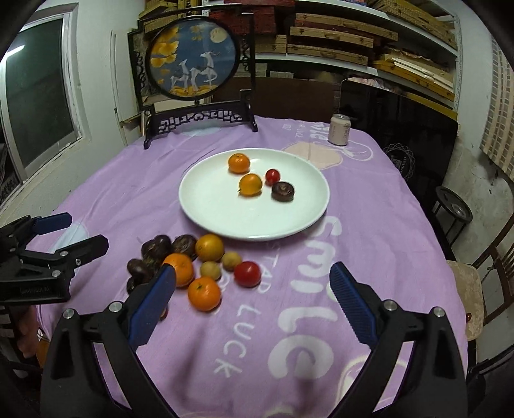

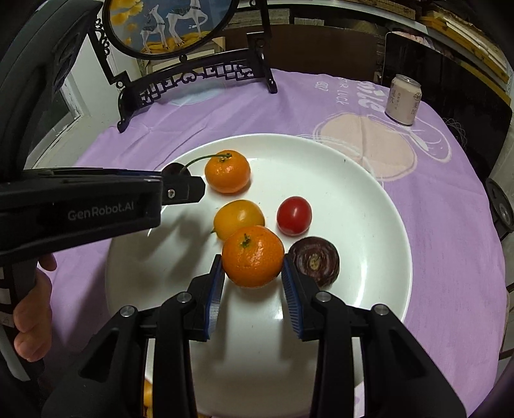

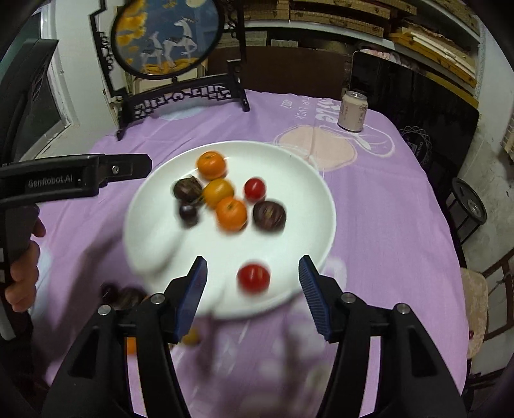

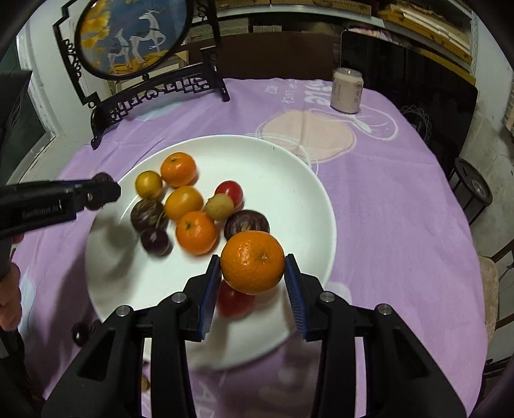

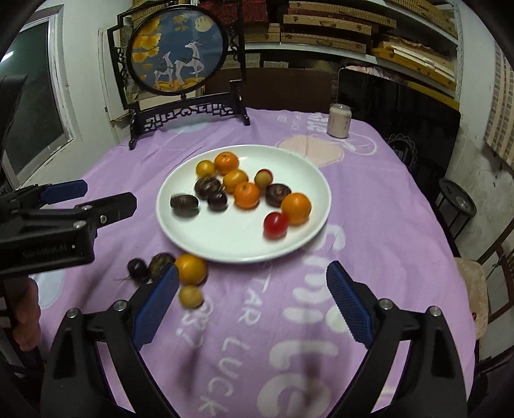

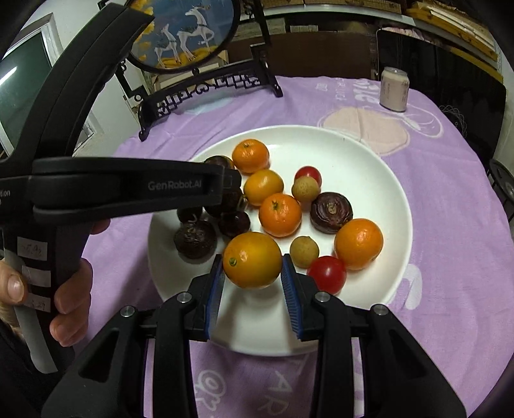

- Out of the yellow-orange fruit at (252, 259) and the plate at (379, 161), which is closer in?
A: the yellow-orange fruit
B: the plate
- A: the yellow-orange fruit
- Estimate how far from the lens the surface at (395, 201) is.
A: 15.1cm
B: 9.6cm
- A: 15.1cm
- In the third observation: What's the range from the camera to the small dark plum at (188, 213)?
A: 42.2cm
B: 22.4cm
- B: 22.4cm
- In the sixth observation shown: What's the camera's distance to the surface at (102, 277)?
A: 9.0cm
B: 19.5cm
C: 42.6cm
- B: 19.5cm
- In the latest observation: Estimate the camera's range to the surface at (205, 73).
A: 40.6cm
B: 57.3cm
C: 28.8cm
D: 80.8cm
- A: 40.6cm
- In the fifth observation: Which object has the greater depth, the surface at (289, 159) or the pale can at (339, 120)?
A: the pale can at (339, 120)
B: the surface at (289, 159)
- A: the pale can at (339, 120)
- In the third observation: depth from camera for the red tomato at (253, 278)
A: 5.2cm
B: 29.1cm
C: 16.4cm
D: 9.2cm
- C: 16.4cm
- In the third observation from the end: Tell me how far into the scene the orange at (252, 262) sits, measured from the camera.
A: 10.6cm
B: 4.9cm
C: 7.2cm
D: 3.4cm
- A: 10.6cm
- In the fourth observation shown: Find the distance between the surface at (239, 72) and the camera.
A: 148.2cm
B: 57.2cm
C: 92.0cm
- C: 92.0cm
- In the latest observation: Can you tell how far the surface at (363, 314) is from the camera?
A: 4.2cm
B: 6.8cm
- B: 6.8cm
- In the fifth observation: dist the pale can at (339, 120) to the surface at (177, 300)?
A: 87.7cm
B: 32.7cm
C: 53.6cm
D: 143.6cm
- C: 53.6cm
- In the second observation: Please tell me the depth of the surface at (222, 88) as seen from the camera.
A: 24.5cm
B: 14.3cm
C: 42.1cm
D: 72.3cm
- C: 42.1cm
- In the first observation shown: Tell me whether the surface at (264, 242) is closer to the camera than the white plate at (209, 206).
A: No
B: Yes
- B: Yes
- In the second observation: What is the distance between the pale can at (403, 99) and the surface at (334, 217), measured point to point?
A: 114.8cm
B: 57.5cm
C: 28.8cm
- C: 28.8cm
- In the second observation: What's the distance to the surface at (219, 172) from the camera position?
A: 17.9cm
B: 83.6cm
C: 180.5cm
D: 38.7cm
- A: 17.9cm
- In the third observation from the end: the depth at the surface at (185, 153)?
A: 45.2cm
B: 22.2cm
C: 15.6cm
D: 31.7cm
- B: 22.2cm
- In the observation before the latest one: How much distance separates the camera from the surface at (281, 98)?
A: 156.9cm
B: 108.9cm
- B: 108.9cm
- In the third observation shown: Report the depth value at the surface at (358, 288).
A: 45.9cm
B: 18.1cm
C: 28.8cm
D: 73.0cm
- B: 18.1cm
